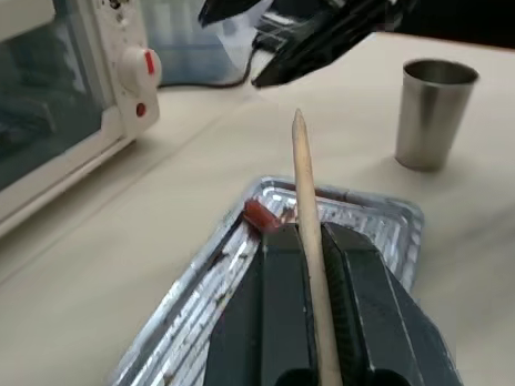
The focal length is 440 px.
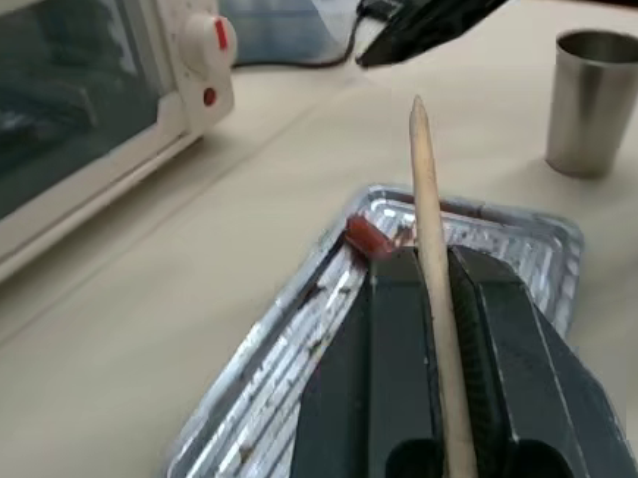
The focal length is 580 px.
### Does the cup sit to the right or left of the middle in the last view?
right

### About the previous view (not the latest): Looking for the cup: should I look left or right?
right

